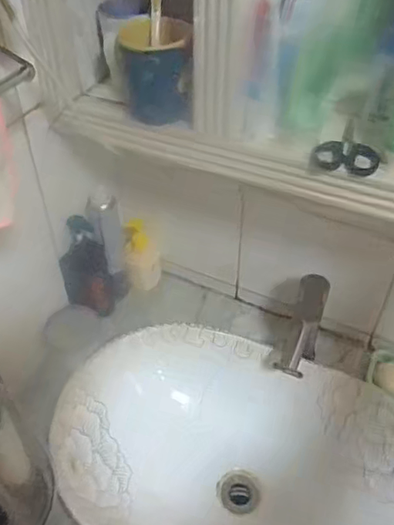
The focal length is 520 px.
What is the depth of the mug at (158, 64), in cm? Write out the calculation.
Edges: (146, 16), (147, 124)
Physical size ~ 13.3 cm
Size in the image = sqrt((147 - 146)**2 + (124 - 16)**2) = 108 px
Depth = focal length * physical size / size in the image = 520 * 13.3 / 108 = 64.0 cm
